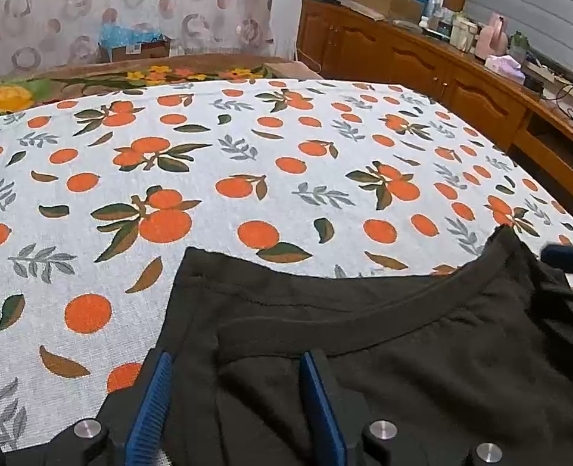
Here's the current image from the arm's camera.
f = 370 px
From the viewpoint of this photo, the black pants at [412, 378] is 12.5 cm away.
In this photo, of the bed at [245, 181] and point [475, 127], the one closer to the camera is the bed at [245, 181].
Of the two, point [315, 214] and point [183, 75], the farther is point [183, 75].
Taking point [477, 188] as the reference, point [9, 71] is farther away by 107.7 cm.
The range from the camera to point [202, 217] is 18.7 cm.
